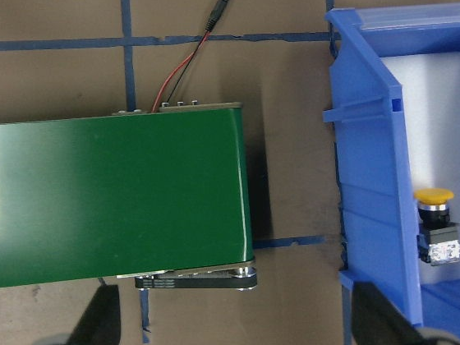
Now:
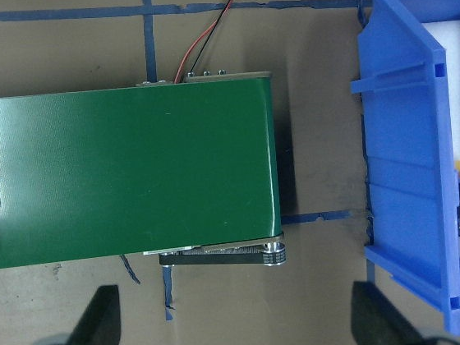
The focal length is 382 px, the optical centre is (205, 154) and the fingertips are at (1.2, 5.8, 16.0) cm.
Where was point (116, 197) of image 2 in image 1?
[94, 221]
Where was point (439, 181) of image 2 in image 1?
[399, 209]
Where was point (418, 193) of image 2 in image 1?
[383, 220]
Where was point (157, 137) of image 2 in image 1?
[133, 164]
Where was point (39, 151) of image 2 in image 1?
[21, 177]
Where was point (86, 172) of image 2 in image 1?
[66, 197]
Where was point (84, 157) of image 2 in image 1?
[64, 183]
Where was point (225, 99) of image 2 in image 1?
[197, 129]
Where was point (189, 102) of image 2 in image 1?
[163, 131]
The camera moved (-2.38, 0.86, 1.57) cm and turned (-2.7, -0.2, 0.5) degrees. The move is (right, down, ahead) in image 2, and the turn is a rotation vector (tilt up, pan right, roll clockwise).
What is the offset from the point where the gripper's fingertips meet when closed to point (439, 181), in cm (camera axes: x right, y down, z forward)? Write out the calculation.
Match in image 1: (399, 209)
Lens distortion: small
Corrected for the turn = (399, 209) rotated by (2.7, 0.2, -0.5) degrees = (400, 189)
Disparity in x = 400 - 439 = -39 px
Pixels from centre = 400 - 205 = 195 px
Depth = (focal length * move right - pixels from centre * move ahead) / disparity = (382 * (-2.38) - 195 * 1.57) / (-39) = (-909.16 - 306.15) / (-39) = -1215.31 / (-39) = 31.2 cm
Right of the camera = (x - centre x) * depth / focal length = (439 - 205) * 31.2 / 382 = 19.1 cm
Down from the camera = (y - centre y) * depth / focal length = (181 - 154) * 31.2 / 382 = 2.2 cm
From the fingertips = (right, down, depth) - fingertips = (19.1, 2.2, 31.2) - (1.2, 5.8, 16.0) = (17.9, -3.6, 15.2) cm
Between the fingers? no
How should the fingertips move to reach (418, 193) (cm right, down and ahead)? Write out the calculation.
Match in image 1: (383, 220)
Lens distortion: small
Corrected for the turn = (383, 220) rotated by (2.7, 0.2, -0.5) degrees = (384, 200)
Disparity in x = 384 - 418 = -34 px
Pixels from centre = 384 - 205 = 179 px
Depth = (focal length * move right - pixels from centre * move ahead) / disparity = (382 * (-2.38) - 179 * 1.57) / (-34) = (-909.16 - 281.03) / (-34) = -1190.19 / (-34) = 35.0 cm
Right of the camera = (x - centre x) * depth / focal length = (418 - 205) * 35.0 / 382 = 19.5 cm
Down from the camera = (y - centre y) * depth / focal length = (193 - 154) * 35.0 / 382 = 3.6 cm
From the fingertips = (right, down, depth) - fingertips = (19.5, 3.6, 35.0) - (1.2, 5.8, 16.0) = (18.3, -2.2, 19.0) cm
Between the fingers? no
